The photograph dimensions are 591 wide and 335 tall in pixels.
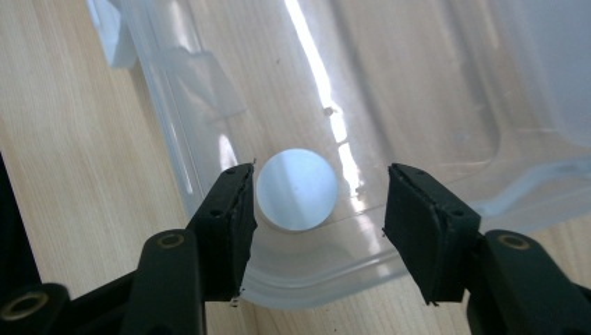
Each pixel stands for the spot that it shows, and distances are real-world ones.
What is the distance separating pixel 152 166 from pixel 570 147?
0.287 meters

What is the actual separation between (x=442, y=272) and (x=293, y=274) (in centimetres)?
14.1

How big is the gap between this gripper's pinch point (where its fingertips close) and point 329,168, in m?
0.093

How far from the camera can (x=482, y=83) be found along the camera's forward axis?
0.687 ft

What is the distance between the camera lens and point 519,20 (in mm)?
212

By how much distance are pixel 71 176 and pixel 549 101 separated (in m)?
0.334

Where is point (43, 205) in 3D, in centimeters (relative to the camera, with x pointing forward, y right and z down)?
(20.5, -17.1, 2.6)

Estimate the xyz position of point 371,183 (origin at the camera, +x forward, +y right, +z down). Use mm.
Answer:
(205, 52, 11)

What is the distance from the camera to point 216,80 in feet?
0.683

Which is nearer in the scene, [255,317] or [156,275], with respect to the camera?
[156,275]

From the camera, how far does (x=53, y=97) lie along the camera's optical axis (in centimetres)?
20.8

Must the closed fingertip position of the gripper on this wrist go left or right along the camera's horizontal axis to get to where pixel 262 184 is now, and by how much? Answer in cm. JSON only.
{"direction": "left", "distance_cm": 3.1}

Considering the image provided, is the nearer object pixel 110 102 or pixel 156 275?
pixel 156 275

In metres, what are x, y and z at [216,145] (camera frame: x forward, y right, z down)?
(0.206, -0.053, -0.014)

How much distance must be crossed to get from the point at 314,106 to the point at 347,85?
2.7 cm

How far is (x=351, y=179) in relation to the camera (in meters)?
0.206

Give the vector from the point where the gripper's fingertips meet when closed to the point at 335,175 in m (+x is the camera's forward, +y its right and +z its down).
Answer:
(0.093, 0.018, -0.001)

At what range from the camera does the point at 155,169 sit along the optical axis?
20.6cm

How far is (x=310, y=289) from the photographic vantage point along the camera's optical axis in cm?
20.2

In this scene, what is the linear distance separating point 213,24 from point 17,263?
270 mm

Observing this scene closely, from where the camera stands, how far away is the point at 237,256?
7.8 cm

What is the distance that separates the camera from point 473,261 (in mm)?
71

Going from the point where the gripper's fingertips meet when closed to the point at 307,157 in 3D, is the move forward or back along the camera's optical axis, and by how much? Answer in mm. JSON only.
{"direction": "forward", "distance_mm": 92}

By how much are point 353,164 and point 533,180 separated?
124 millimetres

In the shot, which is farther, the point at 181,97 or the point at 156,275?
the point at 181,97
